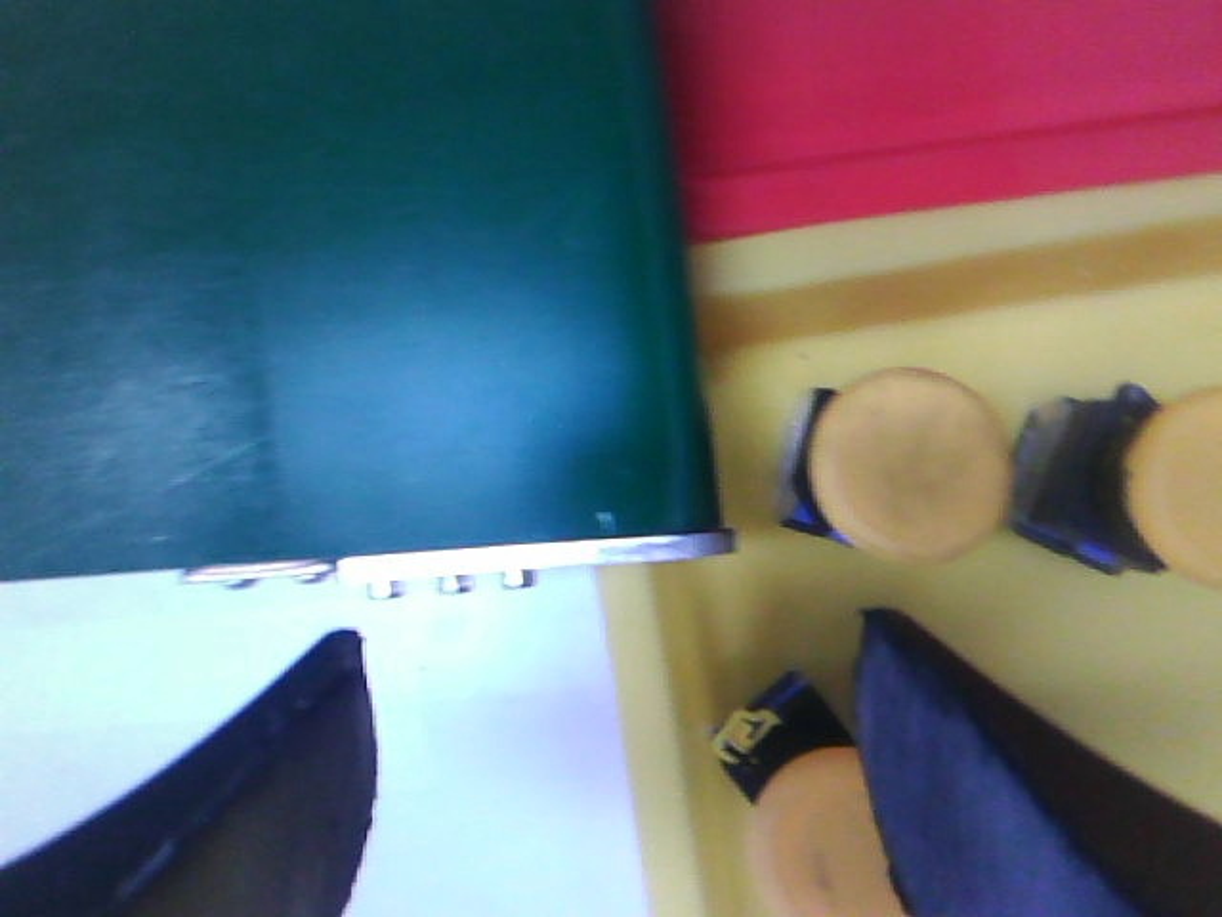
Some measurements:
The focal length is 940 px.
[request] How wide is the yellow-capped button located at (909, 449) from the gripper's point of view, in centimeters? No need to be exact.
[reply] Roughly 4cm.
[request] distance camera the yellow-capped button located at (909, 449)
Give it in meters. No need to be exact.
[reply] I'd estimate 0.18m.
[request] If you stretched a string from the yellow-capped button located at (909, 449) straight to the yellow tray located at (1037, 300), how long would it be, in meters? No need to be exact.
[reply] Roughly 0.10m.
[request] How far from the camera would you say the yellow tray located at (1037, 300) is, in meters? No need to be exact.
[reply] That's 0.26m.
